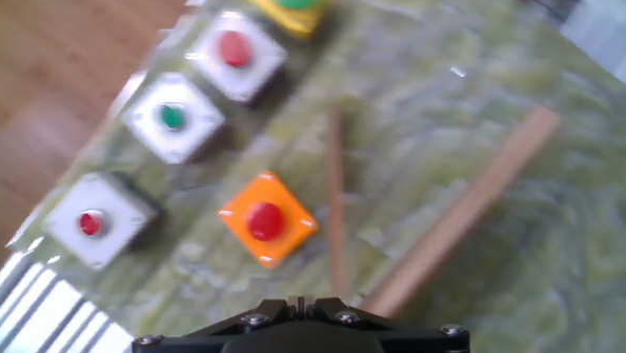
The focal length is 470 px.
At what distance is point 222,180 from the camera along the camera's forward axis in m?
0.557

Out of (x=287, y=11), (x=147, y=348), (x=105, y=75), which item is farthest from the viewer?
(x=105, y=75)

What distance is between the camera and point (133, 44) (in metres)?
1.439

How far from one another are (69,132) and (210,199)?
1093mm

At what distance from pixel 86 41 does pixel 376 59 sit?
47.34 inches

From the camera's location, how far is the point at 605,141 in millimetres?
544

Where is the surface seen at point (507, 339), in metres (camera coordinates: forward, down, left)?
(0.544, 0.185, -0.221)

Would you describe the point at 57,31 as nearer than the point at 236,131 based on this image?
No

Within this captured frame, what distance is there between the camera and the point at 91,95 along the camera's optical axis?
1.443 meters

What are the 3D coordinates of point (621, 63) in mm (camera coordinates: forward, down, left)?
(543, -128, -351)

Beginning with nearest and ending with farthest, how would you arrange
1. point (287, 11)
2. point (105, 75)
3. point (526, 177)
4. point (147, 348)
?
1. point (147, 348)
2. point (287, 11)
3. point (526, 177)
4. point (105, 75)

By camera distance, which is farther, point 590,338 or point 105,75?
point 105,75

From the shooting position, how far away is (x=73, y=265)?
0.559 metres

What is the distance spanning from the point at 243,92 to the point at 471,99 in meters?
0.261

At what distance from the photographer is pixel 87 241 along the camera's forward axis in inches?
20.64

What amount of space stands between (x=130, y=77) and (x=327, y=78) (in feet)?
3.508

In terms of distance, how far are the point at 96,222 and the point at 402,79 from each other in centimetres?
37.8

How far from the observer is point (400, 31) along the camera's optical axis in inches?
21.71

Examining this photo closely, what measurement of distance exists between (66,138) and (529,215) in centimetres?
135.0

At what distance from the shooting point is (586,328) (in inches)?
21.30

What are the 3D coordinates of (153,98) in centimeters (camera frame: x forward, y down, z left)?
(51.9, -8.5, 17.5)

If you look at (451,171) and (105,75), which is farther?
(105,75)

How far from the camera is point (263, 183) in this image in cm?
51.8
